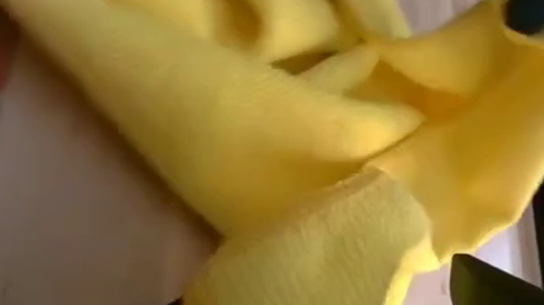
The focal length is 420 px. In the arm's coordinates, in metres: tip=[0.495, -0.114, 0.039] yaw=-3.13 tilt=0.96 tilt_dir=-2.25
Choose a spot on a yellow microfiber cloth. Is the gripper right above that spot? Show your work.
Yellow microfiber cloth: pixel (355, 140)
Spot straight below the gripper: (256, 288)
Offset right in the picture ≈ 0.009 m
Offset up in the picture ≈ 0.044 m
Picture right, in the arm's axes = (cos(yaw), sin(yaw)) = (cos(-3.13), sin(-3.13)) = (-1.000, -0.012)
Picture up, in the arm's axes = (-sin(yaw), cos(yaw)) = (0.012, -1.000)
Move = offset right × picture right + offset up × picture up = 0.009 × (-1.000, -0.012) + 0.044 × (0.012, -1.000) = (-0.008, -0.044) m
Goal = tip + move = (0.495, -0.114) + (-0.008, -0.044) = (0.487, -0.158) m
Distance to move = √((-0.008)² + (-0.044)²) = 0.045 m
Lined up (within 0.02 m)? 0.045 ≥ 0.02, so no
